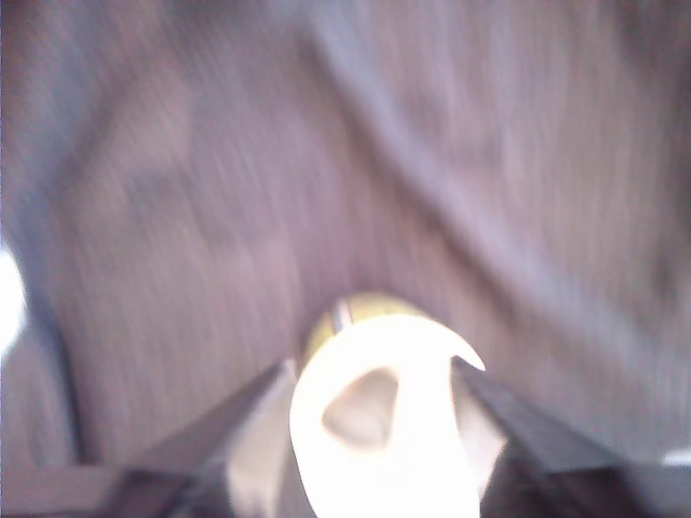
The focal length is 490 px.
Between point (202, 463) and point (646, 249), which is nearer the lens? point (202, 463)
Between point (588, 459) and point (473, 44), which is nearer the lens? point (588, 459)
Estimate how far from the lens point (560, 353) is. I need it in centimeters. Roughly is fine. approx. 26cm
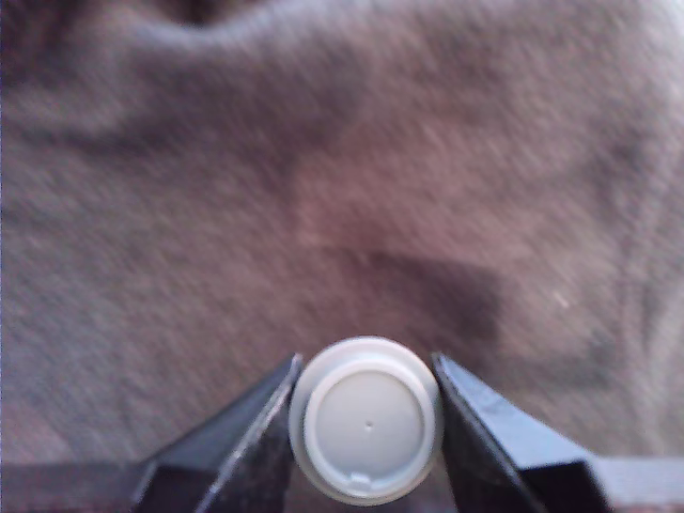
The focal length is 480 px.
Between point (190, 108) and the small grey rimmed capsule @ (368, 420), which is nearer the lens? the small grey rimmed capsule @ (368, 420)
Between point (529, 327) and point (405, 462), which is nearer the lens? point (405, 462)
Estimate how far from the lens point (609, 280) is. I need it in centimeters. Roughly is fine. approx. 15cm
